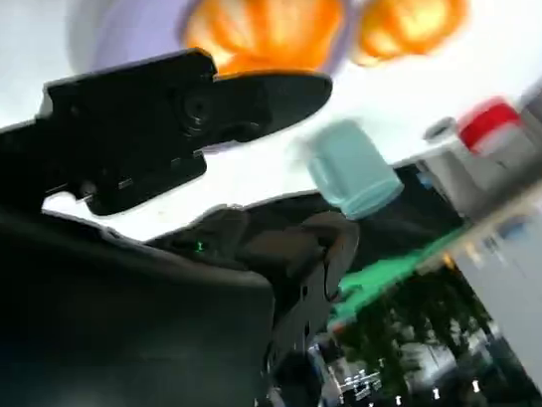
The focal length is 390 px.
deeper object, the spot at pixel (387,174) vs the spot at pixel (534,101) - the spot at pixel (534,101)
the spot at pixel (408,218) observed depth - 103.3 cm
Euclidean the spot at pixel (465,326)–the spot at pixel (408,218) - 313.1 cm
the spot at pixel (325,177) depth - 46.2 cm
